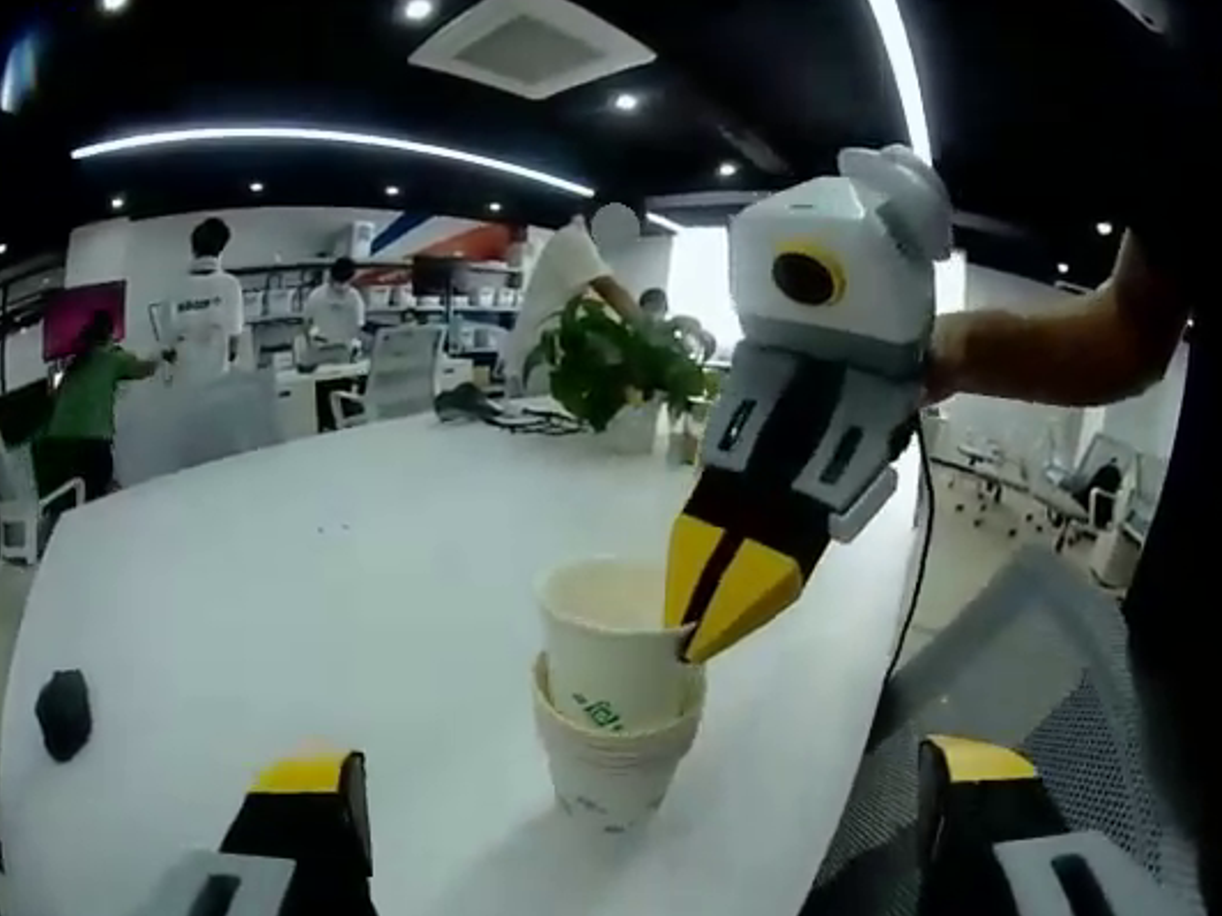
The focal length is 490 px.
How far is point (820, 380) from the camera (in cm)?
18.6
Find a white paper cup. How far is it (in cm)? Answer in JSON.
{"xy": [615, 670], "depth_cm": 16.5}
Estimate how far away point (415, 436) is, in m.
0.99
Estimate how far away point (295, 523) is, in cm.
53.4
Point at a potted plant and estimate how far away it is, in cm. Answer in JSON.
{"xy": [615, 371], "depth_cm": 84.0}
